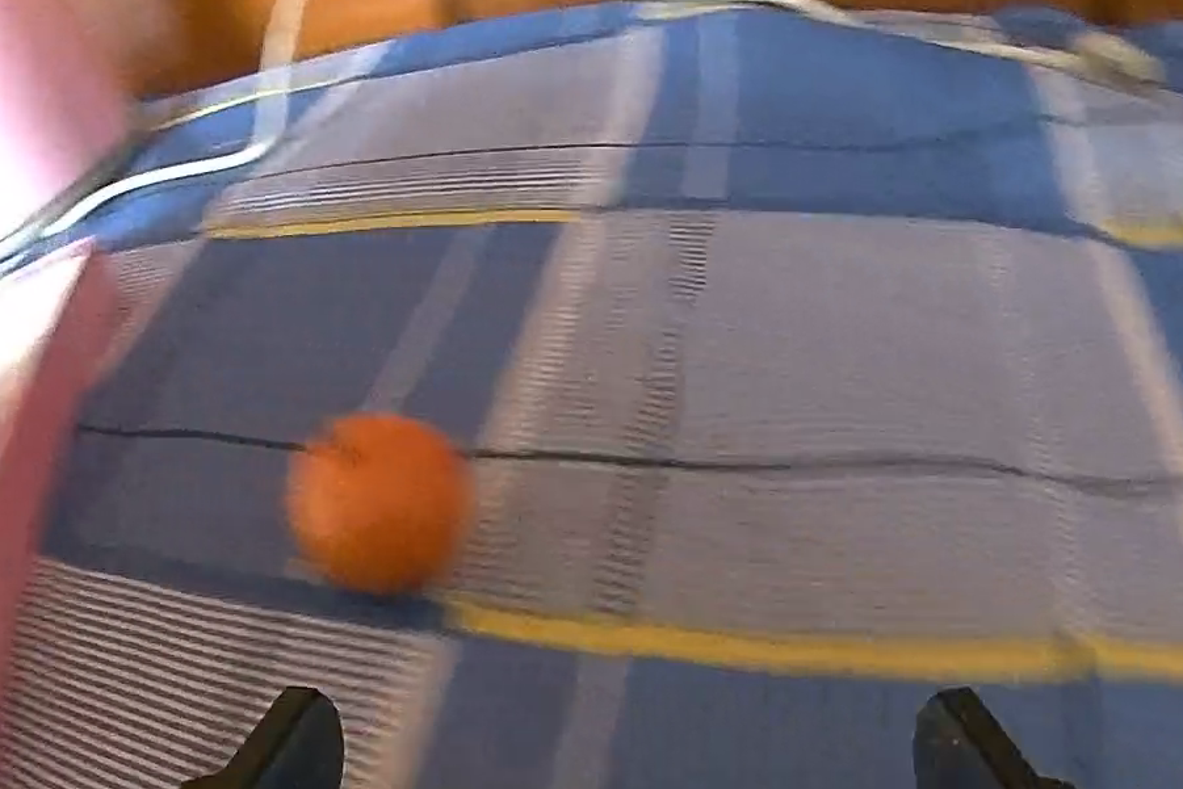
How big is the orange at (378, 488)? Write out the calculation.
Physical span ≈ 3.7 cm
Edges: (378, 414), (378, 594)
Span in the image = 594 - 414 = 180 px
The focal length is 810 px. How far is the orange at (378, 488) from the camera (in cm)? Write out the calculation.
Depth = focal length * physical span / span in the image = 810 * 3.7 / 180 = 16.6 cm
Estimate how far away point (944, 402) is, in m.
0.187
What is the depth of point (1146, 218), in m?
0.221
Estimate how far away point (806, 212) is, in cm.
24.7
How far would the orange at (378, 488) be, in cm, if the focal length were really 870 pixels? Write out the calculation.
Depth = focal length * physical span / span in the image = 870 * 3.7 / 180 = 17.9 cm
